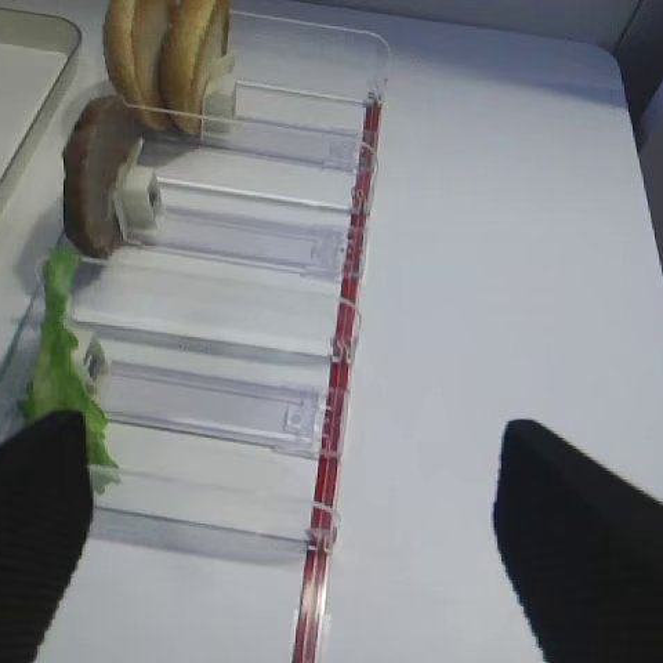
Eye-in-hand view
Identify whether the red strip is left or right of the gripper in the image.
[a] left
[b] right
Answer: b
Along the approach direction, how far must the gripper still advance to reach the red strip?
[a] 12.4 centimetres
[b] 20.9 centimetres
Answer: b
